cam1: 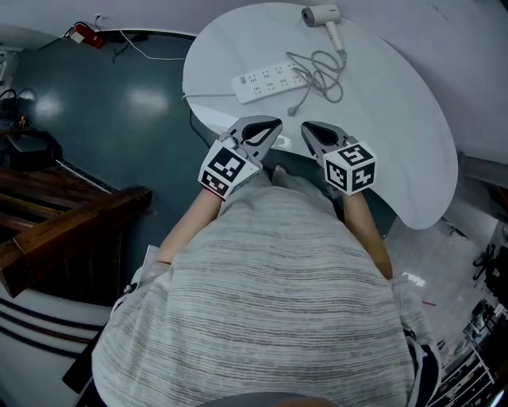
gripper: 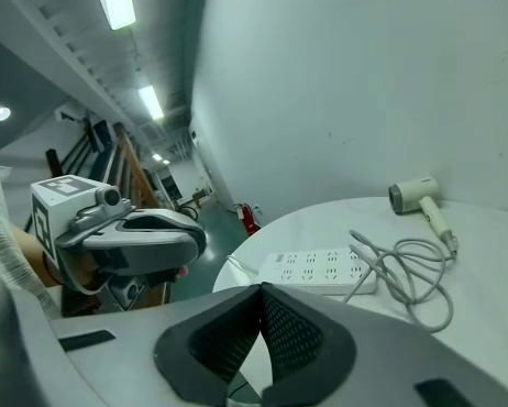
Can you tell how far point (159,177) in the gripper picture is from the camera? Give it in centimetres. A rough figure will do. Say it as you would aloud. four hundred eleven centimetres
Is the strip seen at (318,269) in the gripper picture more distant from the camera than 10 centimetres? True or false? true
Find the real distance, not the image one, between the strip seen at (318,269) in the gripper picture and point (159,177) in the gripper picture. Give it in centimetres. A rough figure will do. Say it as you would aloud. four hundred seventy-two centimetres
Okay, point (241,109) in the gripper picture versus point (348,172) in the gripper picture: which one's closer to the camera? point (348,172) in the gripper picture
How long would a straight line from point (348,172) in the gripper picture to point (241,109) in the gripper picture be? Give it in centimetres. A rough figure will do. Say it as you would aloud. eighty-six centimetres
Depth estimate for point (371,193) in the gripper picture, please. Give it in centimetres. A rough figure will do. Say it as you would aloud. forty-nine centimetres
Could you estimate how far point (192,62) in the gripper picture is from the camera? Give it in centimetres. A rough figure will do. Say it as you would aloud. one hundred forty-nine centimetres
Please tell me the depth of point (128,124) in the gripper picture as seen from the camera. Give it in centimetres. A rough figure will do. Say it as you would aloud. two hundred thirty-four centimetres
